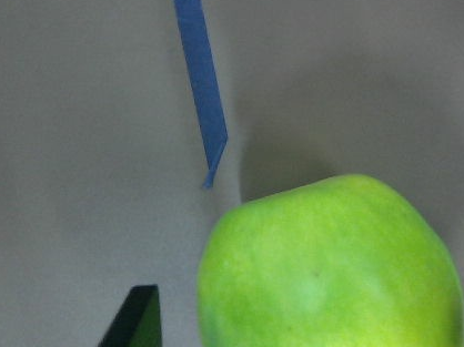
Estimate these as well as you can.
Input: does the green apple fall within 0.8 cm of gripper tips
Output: No
